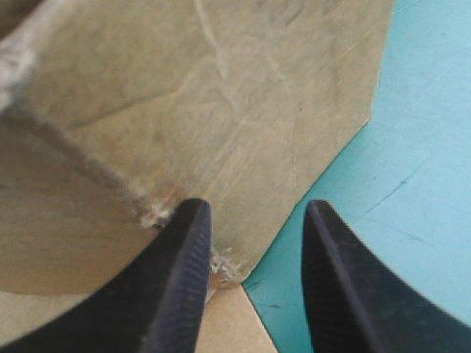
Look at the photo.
Please find the distance between the brown box located at (x=233, y=44) and the gripper's fingertips. In inches, please. Answer: 2.0 inches.
